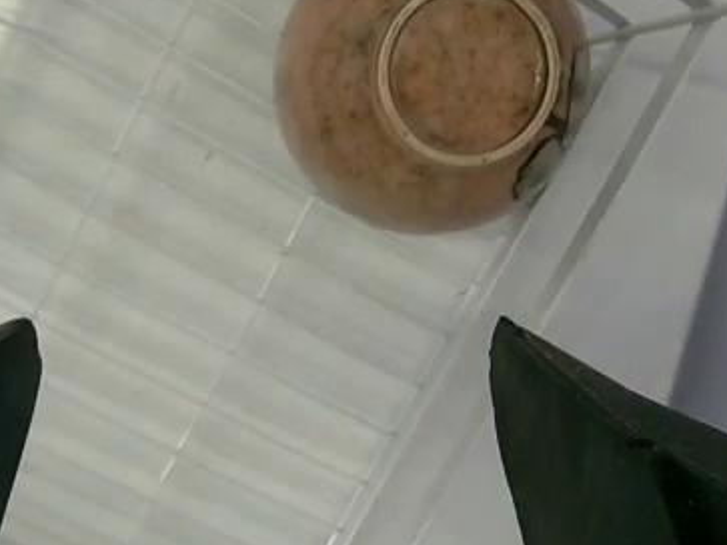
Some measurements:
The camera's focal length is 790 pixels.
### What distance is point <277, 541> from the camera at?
About 16.5 in.

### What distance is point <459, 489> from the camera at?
About 17.0 in.

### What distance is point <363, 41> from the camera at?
About 10.9 in.

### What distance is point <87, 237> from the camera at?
About 14.6 in.

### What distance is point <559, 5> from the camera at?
About 11.4 in.

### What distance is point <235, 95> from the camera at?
About 14.6 in.

